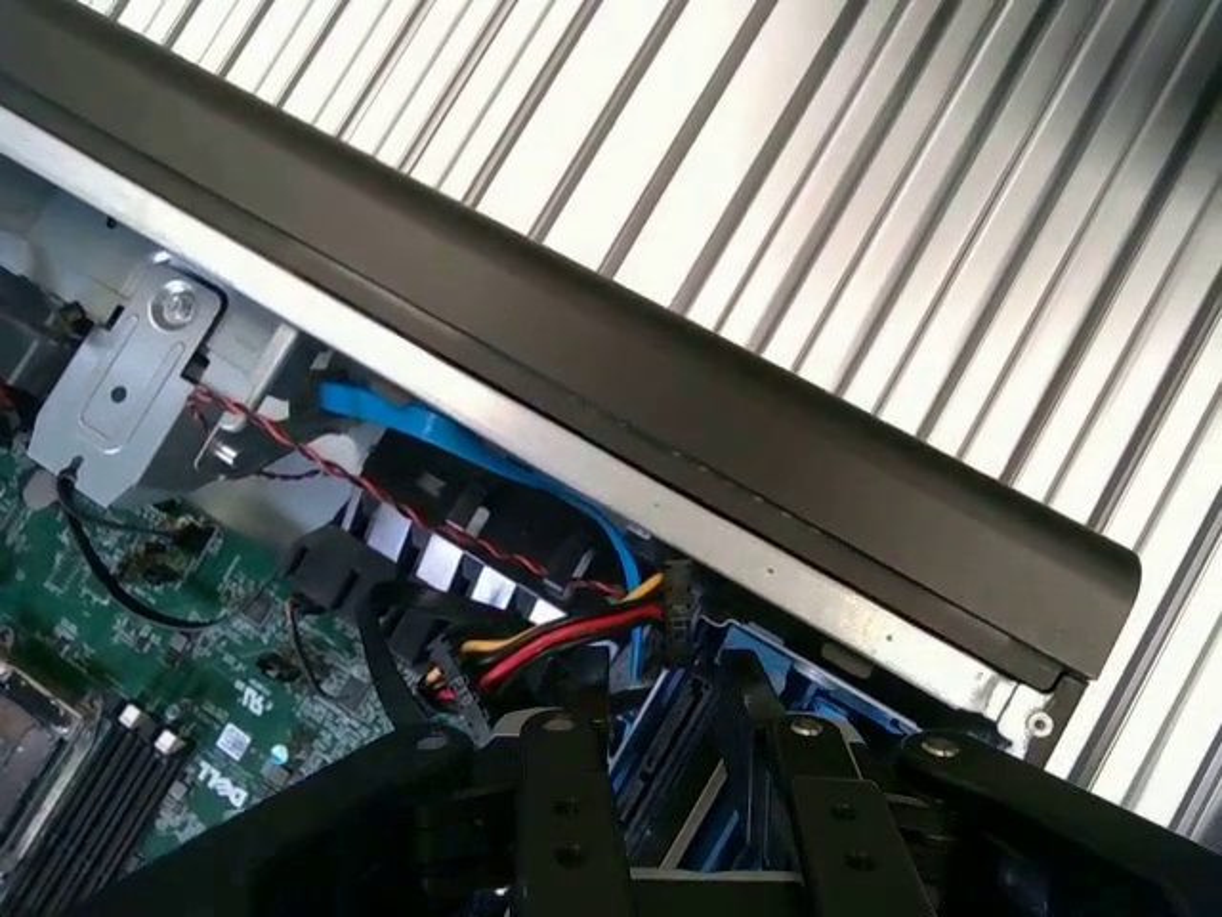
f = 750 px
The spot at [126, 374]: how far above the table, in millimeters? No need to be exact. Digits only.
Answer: 108
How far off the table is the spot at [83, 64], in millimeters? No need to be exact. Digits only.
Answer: 176
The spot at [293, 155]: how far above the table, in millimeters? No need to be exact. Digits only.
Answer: 174
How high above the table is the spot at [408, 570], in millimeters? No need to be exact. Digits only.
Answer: 100
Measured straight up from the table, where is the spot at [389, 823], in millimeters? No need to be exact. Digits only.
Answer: 255
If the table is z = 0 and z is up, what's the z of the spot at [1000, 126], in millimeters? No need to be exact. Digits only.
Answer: 0
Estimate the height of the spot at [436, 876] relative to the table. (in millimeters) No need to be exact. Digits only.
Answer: 247
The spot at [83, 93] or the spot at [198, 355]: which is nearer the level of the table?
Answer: spot at [198, 355]
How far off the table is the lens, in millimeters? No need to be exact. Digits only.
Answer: 344
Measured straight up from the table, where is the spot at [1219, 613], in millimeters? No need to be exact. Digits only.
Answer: 0
